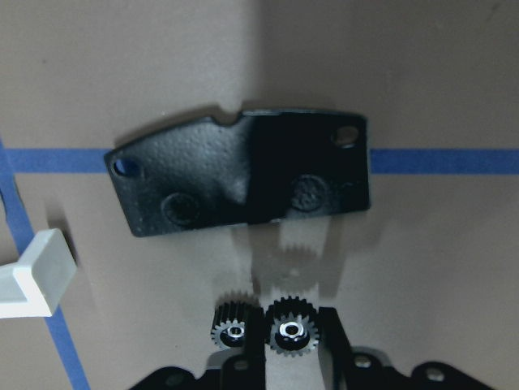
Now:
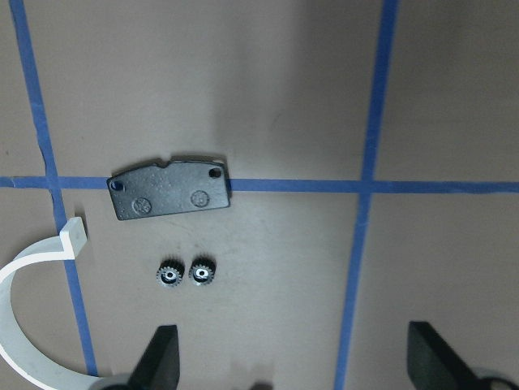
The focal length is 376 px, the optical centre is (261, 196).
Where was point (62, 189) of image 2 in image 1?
[17, 175]
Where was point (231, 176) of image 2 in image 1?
[376, 145]
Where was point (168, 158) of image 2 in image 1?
[236, 107]
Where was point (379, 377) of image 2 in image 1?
out of view
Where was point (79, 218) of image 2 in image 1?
[57, 232]
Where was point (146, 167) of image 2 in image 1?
[189, 127]
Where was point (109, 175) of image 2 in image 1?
[110, 146]
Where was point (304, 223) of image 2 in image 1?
[511, 238]
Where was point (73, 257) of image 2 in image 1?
[48, 308]
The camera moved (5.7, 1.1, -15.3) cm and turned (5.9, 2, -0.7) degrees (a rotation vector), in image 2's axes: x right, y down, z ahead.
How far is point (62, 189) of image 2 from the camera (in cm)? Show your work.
Same point in image 1: (17, 175)
Lens distortion: small
Corrected for the turn = (17, 175) rotated by (-5.9, -2, 0.7) degrees = (-2, 211)
Disparity in x = -2 − 62 = -64 px
Pixels from centre = -2 − 261 = -263 px
Depth = (focal length × move right − pixels from centre × move ahead) / disparity = (376 × 5.7 − (-263) × (-15.3)) / (-64) = (2143.2 − 4023.9) / (-64) = -1880.7 / (-64) = 29.4 cm
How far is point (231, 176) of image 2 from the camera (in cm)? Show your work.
Same point in image 1: (376, 145)
Lens distortion: small
Corrected for the turn = (376, 145) rotated by (-5.9, -2, 0.7) degrees = (361, 186)
Disparity in x = 361 − 231 = 130 px
Pixels from centre = 361 − 261 = 100 px
Depth = (focal length × move right − pixels from centre × move ahead) / disparity = (376 × 5.7 − 100 × (-15.3)) / 130 = (2143.2 − (-1530)) / 130 = 3673.2 / 130 = 28.3 cm
